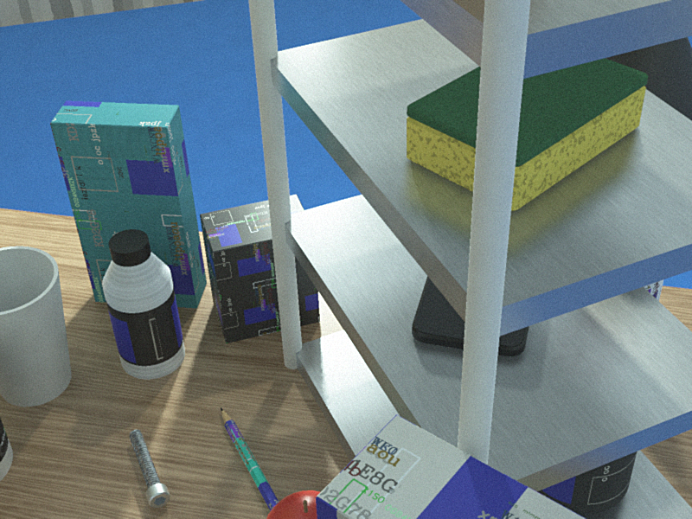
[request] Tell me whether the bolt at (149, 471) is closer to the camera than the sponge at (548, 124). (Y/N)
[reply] N.
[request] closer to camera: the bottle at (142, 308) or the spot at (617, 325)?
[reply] The spot at (617, 325) is closest.
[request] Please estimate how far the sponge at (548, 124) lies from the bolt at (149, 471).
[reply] They're about 39.2 centimeters apart.
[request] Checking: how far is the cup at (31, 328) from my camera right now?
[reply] About 71.7 centimeters from the camera.
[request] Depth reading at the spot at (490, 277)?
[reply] The spot at (490, 277) sits about 40.5 centimeters away.
